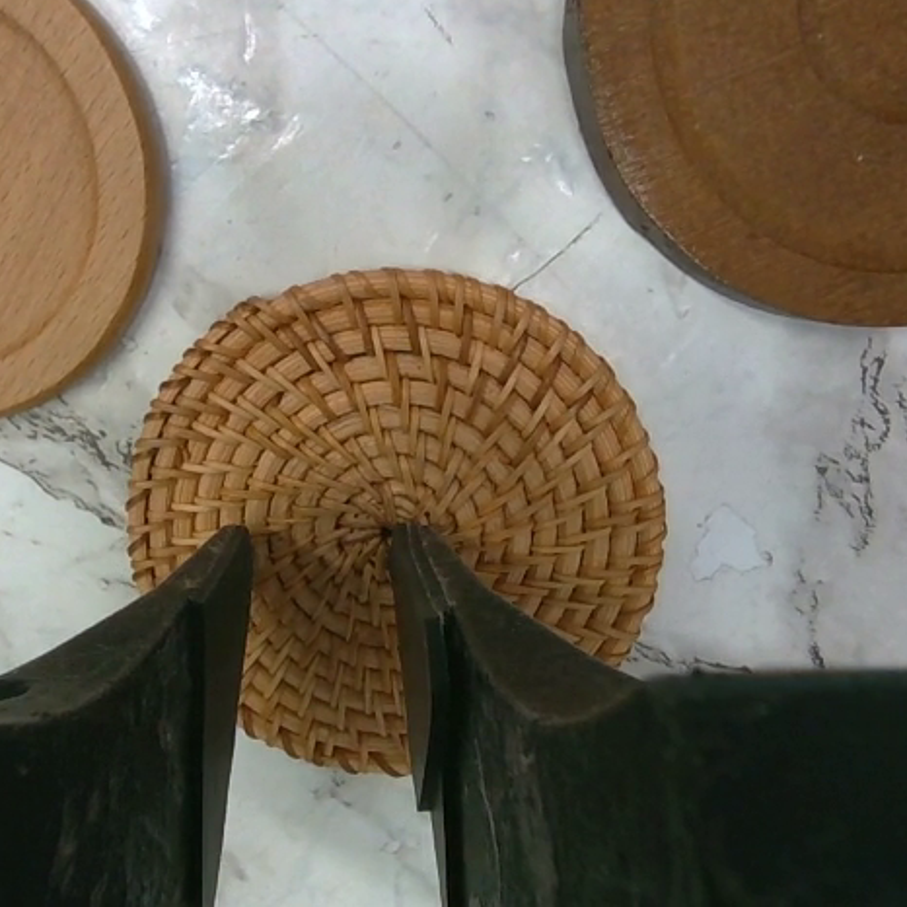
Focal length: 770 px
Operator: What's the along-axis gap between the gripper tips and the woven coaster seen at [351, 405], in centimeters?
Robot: 1.5
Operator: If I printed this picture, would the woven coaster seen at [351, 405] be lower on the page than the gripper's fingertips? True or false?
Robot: false
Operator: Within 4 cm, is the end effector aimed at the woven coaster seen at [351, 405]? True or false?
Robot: true
